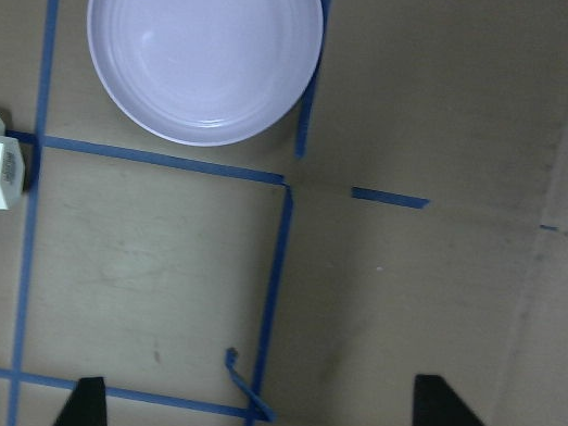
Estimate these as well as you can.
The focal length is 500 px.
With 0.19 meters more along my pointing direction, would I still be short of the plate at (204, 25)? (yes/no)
yes
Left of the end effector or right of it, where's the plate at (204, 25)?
left
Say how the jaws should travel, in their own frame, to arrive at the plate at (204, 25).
left 0.029 meters, up 0.182 meters, forward 0.307 meters
